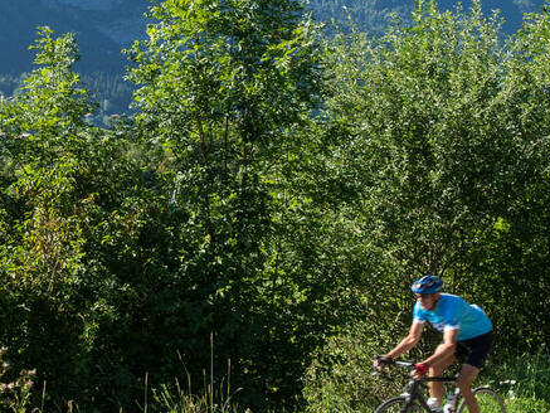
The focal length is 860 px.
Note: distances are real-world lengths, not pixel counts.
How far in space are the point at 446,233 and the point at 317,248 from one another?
1.93m

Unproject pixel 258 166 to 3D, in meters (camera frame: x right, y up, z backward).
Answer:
(-0.30, 0.70, -15.30)

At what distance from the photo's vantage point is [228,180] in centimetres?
1500

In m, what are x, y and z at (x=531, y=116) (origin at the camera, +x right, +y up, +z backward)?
(3.71, 1.37, -13.60)

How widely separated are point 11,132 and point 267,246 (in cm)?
588

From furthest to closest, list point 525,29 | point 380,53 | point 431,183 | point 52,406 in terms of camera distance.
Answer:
point 525,29, point 380,53, point 431,183, point 52,406

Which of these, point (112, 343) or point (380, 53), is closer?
point (112, 343)

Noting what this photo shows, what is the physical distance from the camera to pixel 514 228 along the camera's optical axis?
14999 millimetres

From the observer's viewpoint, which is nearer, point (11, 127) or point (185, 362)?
point (185, 362)

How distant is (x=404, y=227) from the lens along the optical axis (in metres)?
13.6

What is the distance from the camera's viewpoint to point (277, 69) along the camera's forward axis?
15108 millimetres

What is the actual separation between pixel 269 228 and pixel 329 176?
1314mm

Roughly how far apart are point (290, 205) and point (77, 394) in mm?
5285

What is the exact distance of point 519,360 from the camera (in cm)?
1279

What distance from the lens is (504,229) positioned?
1479cm

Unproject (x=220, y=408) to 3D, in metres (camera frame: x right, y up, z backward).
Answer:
(-0.71, -2.52, -11.21)

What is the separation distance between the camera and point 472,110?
521 inches

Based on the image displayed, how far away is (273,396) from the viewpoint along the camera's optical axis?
535 inches

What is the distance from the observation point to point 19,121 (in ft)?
55.0

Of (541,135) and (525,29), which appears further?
(525,29)

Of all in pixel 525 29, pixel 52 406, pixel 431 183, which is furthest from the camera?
pixel 525 29

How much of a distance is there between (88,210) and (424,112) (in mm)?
5277

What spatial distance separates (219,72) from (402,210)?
390 centimetres
